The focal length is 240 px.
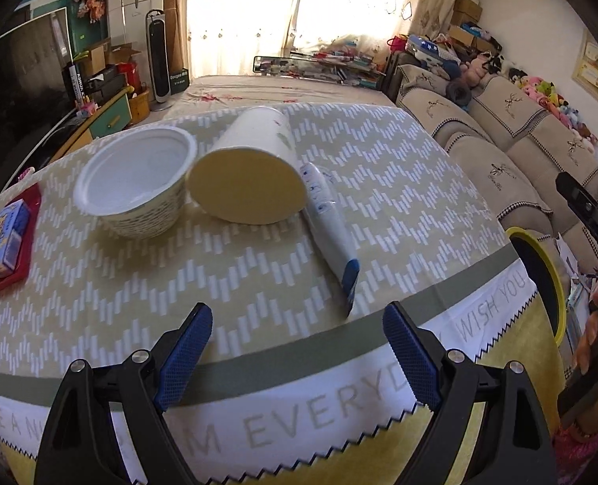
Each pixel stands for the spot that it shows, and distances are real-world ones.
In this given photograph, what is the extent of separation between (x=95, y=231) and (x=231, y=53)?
2573mm

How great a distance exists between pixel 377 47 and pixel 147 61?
2229 millimetres

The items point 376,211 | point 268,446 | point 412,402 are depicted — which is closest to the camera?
point 268,446

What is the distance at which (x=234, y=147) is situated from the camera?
126mm

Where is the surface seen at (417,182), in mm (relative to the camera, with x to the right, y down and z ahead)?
(129, -65, 237)

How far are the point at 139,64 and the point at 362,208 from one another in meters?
2.282

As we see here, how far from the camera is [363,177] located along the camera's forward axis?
0.227m

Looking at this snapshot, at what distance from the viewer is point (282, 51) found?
6.239ft

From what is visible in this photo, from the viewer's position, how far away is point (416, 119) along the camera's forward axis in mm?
1483

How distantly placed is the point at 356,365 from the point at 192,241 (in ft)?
0.443

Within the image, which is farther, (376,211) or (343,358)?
(376,211)

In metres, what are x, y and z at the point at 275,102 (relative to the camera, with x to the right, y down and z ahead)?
(-0.156, -0.959, 1.461)

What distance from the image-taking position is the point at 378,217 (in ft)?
0.647

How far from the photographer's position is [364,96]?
178.3cm

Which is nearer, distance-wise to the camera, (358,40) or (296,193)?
(296,193)

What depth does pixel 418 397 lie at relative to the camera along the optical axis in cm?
7.0

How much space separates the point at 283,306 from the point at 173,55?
259.8cm

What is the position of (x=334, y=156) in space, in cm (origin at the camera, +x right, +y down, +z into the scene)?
(3.7, -8.8, 23.9)

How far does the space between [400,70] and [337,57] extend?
634mm

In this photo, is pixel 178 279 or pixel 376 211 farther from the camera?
pixel 376 211

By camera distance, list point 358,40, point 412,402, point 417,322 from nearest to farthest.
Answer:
1. point 412,402
2. point 417,322
3. point 358,40

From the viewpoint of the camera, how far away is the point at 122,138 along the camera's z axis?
14.1 cm

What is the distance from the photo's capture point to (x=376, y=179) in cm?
22.9
